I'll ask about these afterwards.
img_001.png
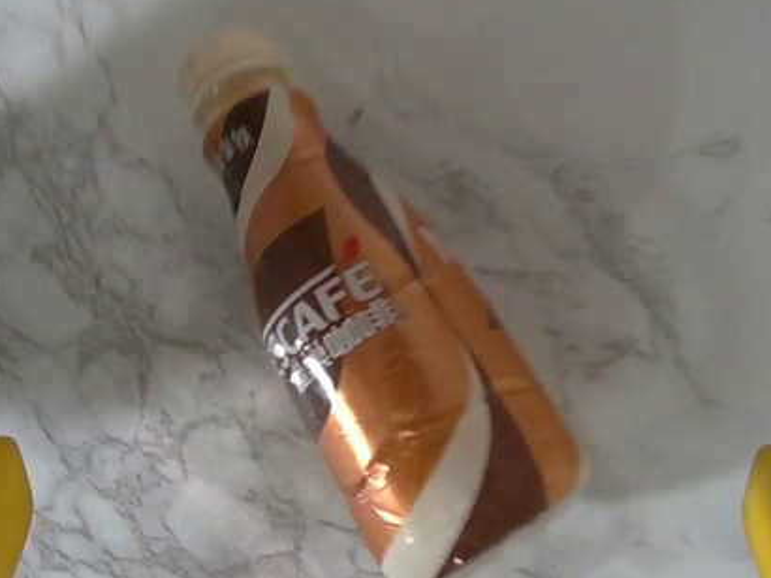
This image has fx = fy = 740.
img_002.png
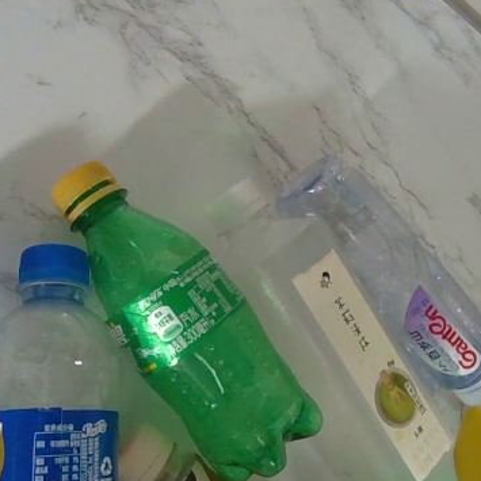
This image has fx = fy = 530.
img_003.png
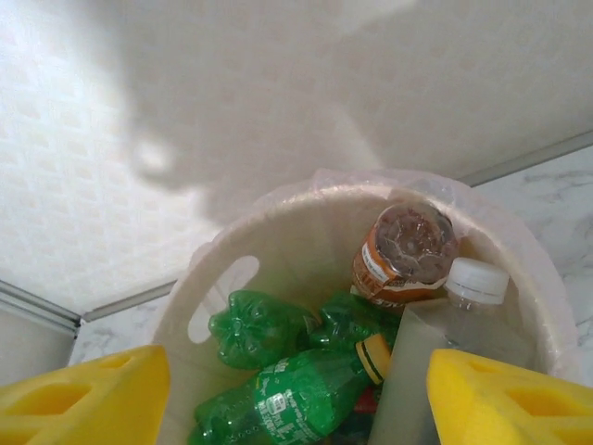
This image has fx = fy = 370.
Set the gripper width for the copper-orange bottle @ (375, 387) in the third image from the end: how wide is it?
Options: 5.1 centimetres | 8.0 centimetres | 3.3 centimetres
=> 5.1 centimetres
